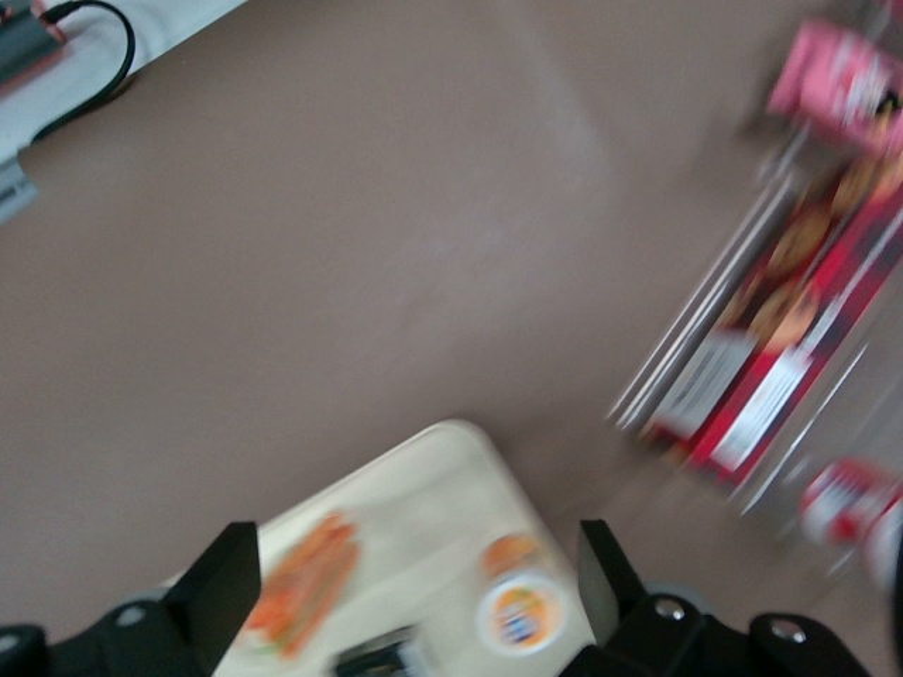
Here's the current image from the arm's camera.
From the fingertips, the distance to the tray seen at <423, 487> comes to 30.5 cm.
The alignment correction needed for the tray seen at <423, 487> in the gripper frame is 2.0 cm to the left and 10.7 cm down.
